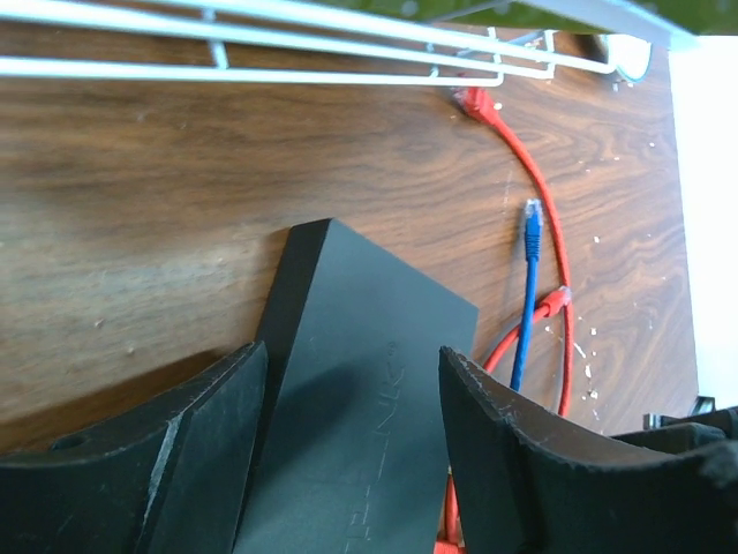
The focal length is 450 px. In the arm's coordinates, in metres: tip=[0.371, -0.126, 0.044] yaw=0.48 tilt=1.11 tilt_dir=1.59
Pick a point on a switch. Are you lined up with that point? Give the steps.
Switch: pixel (359, 394)
Spot straight below the gripper: (334, 353)
Error right in the picture ≈ 0.012 m
Error up in the picture ≈ -0.015 m
Picture right, in the arm's axes = (cos(yaw), sin(yaw)) = (cos(0.48), sin(0.48)) = (0.887, 0.462)
Picture up, in the arm's axes = (-sin(yaw), cos(yaw)) = (-0.462, 0.887)
Move = error right × picture right + error up × picture up = 0.012 × (0.887, 0.462) + (-0.015) × (-0.462, 0.887) = (0.018, -0.008) m
Goal = tip + move = (0.371, -0.126) + (0.018, -0.008) = (0.389, -0.134) m
Distance to move = √(0.018² + (-0.008)²) = 0.01970 m
Lined up (within 0.02 m)? 0.01970 < 0.02, so yes
